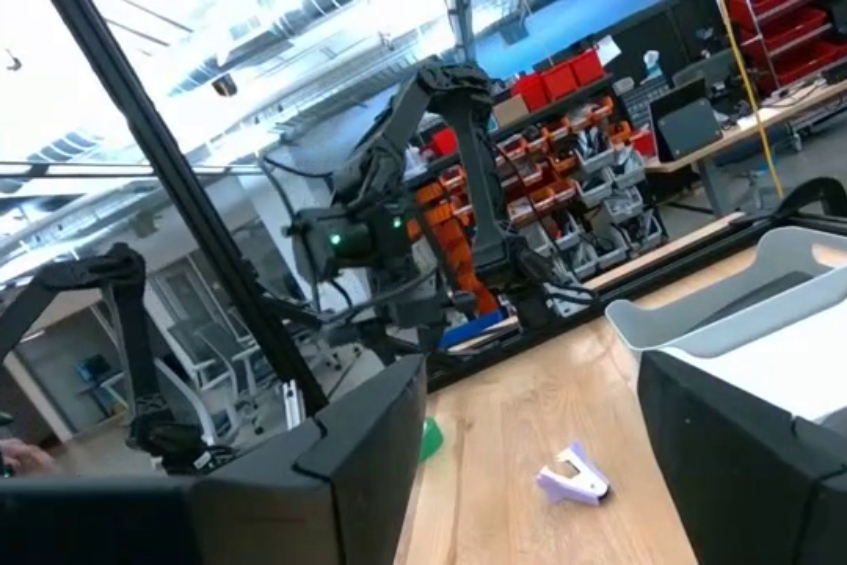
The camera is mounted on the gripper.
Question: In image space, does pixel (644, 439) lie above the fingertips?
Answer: No.

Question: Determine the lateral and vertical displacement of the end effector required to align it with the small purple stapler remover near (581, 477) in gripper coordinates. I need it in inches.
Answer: Go 2.6 inches to the right and 8.7 inches down.

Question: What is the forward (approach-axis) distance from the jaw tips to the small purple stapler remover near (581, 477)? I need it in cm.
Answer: That'd be 21.8 centimeters.

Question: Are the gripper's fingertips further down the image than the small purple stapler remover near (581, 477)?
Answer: No.

